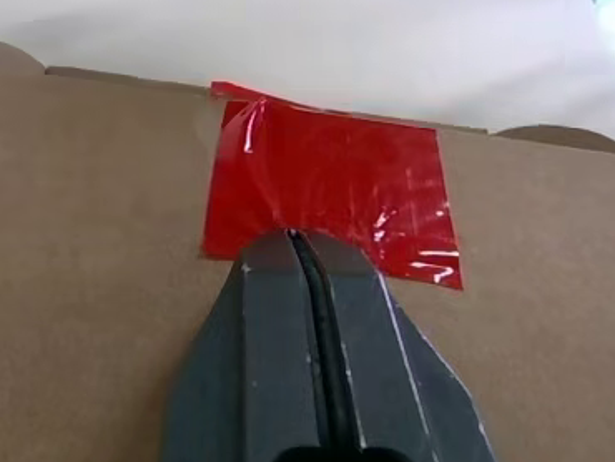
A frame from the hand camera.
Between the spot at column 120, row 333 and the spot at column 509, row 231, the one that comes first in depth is the spot at column 120, row 333.
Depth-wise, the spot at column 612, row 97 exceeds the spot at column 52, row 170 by 173 mm.
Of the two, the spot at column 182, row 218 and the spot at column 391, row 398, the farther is the spot at column 182, row 218.
